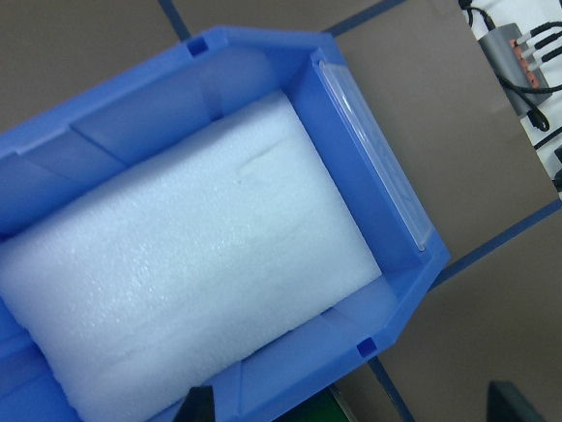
> The white foam @ (224,241): left or right of the hand? Tell me briefly.
In this image, the white foam @ (224,241) sits on the gripper's left.
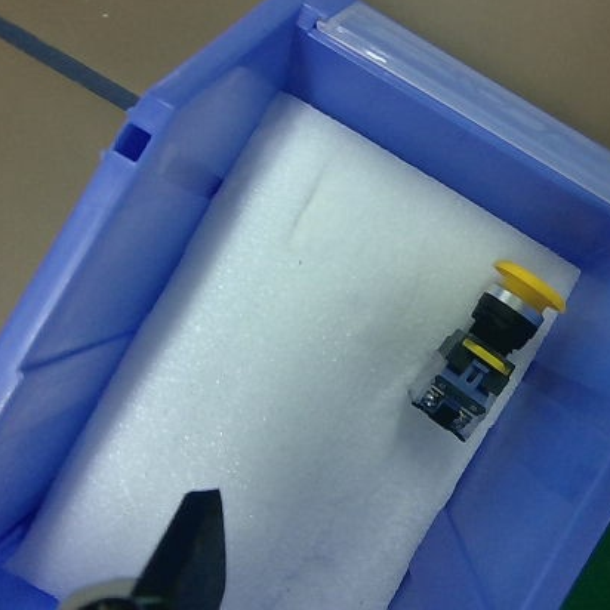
> The foam @ (332,265): left or right of the hand? Tell me briefly.
In this image, the foam @ (332,265) sits on the gripper's left.
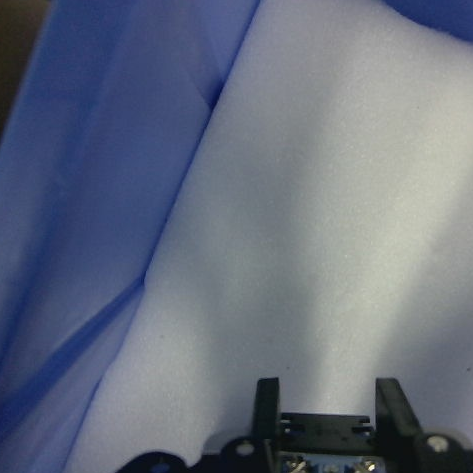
> The foam @ (392,209): left or right of the hand? Tell me briefly.
In this image, the foam @ (392,209) sits on the gripper's right.
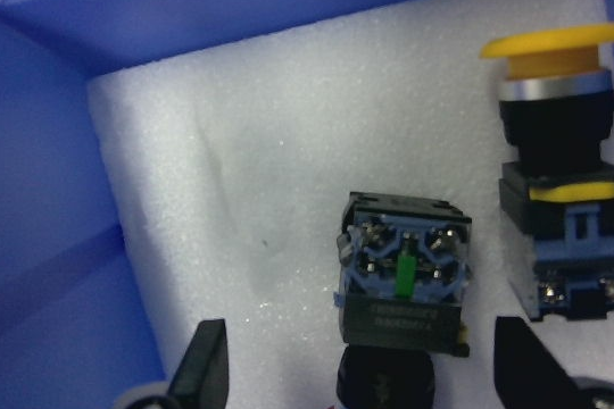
> The foam @ (239,144): left or right of the hand? Tell me briefly.
In this image, the foam @ (239,144) sits on the gripper's left.
